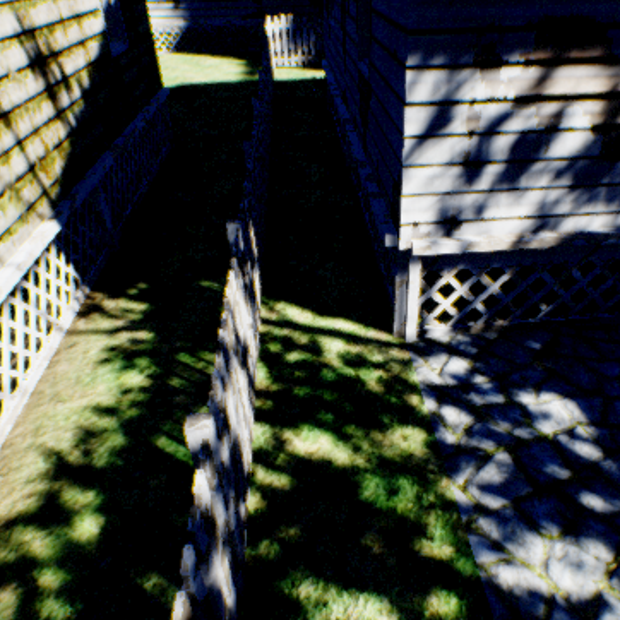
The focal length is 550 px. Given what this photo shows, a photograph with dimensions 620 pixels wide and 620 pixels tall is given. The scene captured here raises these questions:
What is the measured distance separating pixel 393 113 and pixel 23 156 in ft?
11.0

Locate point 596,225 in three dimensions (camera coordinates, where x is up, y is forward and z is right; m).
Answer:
(0.73, 4.82, 2.57)

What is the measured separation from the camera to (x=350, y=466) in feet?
13.2

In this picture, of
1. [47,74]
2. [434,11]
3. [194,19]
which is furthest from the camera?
[194,19]

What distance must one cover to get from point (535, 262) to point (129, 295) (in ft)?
14.6

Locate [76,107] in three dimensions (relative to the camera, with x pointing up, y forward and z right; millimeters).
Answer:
(2246, 6793, -2623)

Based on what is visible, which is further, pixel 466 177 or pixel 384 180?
pixel 384 180

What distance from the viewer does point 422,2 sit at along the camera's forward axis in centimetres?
397

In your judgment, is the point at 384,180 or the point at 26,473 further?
the point at 384,180

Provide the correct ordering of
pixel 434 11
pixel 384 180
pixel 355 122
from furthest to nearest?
pixel 355 122, pixel 384 180, pixel 434 11

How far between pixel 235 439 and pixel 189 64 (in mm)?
20398

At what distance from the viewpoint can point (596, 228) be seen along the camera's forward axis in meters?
4.84

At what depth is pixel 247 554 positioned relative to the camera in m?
3.44

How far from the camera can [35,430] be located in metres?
4.63

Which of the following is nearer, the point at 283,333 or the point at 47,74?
the point at 283,333

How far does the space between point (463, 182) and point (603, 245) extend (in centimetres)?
159

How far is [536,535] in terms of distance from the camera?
3373mm

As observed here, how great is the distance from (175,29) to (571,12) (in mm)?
22079

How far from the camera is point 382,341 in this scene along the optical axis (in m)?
5.43

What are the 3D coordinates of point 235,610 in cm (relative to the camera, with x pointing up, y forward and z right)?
(-163, 282, -39)

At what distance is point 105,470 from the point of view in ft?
13.7

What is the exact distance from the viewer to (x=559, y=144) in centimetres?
446

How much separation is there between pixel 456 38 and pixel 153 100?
7482 millimetres
